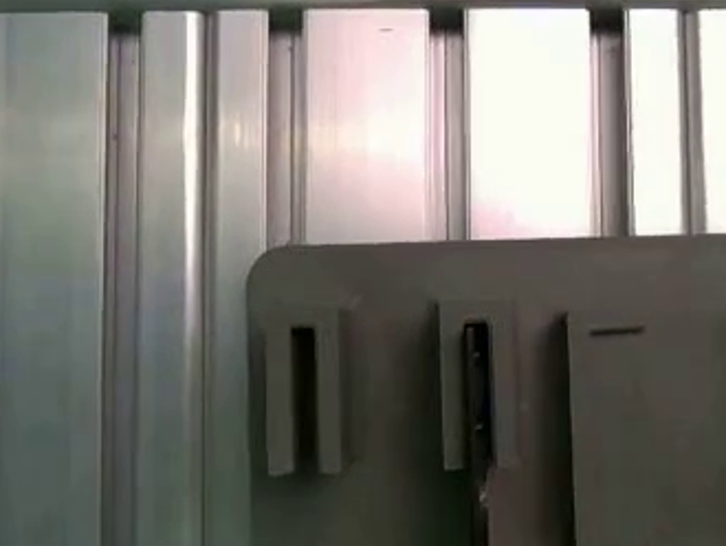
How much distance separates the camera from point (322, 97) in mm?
214

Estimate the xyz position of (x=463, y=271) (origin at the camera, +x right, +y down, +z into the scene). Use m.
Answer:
(0.024, 0.000, 0.202)

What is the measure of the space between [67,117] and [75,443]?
7.8cm

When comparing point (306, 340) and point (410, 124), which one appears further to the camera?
point (410, 124)

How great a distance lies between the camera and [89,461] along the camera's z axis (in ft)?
0.69

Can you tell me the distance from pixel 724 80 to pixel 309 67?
10.2cm

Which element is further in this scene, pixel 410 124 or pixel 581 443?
pixel 410 124

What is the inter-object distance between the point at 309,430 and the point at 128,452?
0.05 meters

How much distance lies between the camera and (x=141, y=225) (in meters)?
0.21

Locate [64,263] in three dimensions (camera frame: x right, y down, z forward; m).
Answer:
(-0.071, -0.002, 0.216)

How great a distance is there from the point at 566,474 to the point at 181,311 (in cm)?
9.9

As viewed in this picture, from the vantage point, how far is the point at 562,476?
197 mm

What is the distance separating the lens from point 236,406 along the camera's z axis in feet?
0.69

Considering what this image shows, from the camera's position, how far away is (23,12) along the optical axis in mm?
222

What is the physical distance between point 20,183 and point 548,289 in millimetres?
129

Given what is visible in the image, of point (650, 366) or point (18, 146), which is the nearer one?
point (650, 366)

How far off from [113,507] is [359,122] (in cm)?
10.9

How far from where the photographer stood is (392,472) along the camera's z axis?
0.658 ft

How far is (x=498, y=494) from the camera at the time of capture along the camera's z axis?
198mm

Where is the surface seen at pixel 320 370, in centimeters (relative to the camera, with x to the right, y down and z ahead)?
(-0.9, 2.0, 18.1)

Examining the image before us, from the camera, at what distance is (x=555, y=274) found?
0.20 metres
